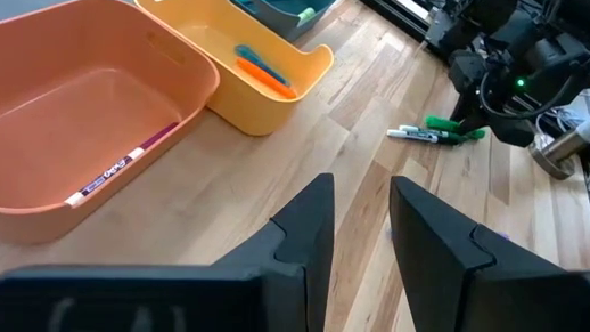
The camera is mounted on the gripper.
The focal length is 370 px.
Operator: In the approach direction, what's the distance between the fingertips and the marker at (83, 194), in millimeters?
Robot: 124
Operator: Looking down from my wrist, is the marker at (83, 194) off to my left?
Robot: Yes.
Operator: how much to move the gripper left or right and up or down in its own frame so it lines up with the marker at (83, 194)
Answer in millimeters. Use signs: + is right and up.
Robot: -183, -72
